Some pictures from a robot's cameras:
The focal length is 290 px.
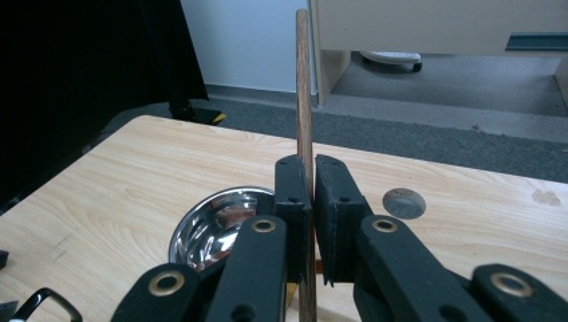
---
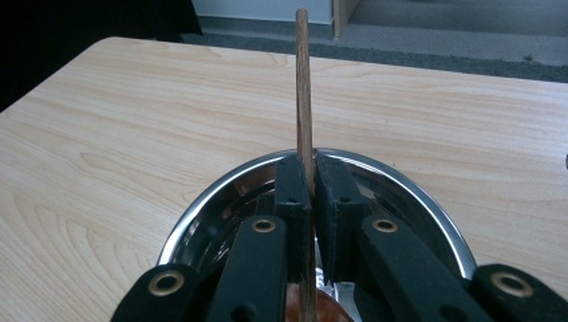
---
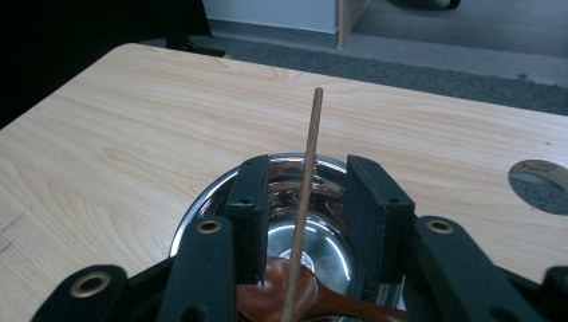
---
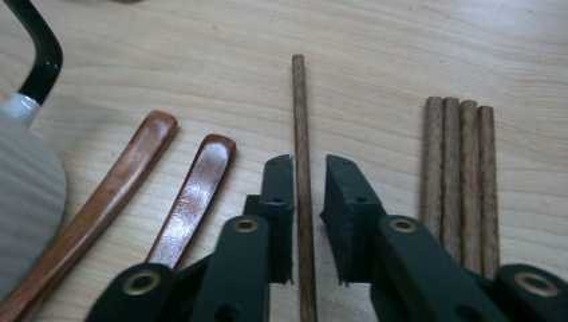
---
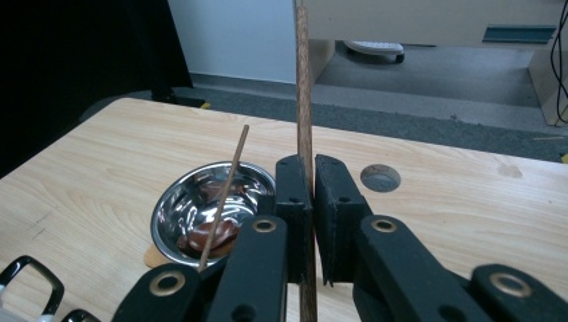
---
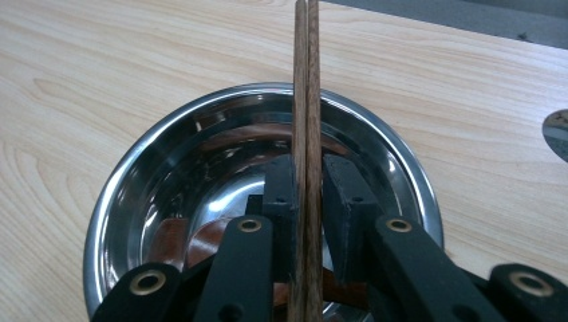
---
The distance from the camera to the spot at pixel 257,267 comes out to 0.06 meters.
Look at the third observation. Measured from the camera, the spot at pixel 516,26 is 1.36 meters away.
